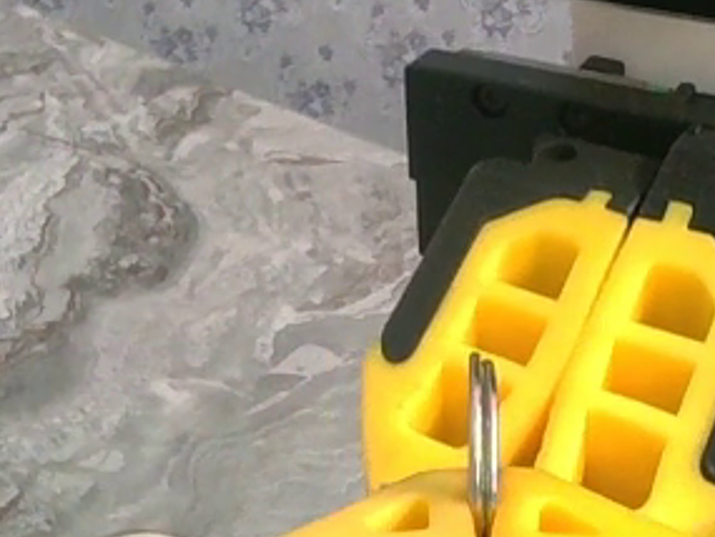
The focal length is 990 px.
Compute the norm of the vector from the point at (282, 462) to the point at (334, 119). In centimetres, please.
Around 39.1 cm

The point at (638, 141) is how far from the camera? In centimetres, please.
Around 15.2 cm

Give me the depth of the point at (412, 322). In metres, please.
Around 0.135 m

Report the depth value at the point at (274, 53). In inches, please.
Around 29.7 in

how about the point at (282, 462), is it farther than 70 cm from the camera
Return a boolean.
False

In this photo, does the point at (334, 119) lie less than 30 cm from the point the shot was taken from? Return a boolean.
False

